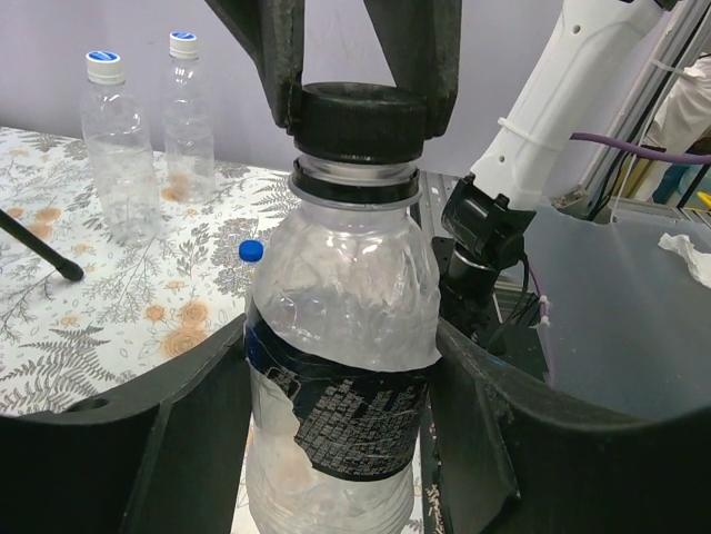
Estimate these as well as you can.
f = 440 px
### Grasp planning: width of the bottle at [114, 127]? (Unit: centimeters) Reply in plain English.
A grasp on the bottle at [114, 127] requires a jaw opening of about 6.4 cm.

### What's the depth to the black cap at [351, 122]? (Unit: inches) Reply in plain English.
From where the picture was taken, the black cap at [351, 122] is about 3.4 in away.

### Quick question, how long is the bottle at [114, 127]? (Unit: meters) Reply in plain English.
The estimate for the length of the bottle at [114, 127] is 0.218 m.

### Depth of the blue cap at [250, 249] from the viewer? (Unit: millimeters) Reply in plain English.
The camera is separated from the blue cap at [250, 249] by 538 mm.

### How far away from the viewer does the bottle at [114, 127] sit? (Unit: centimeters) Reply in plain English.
The bottle at [114, 127] has a depth from the camera of 43.8 cm.

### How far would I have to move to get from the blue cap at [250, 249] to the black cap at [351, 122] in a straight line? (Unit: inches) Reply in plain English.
As the crow flies, the blue cap at [250, 249] to the black cap at [351, 122] is 18.3 in.

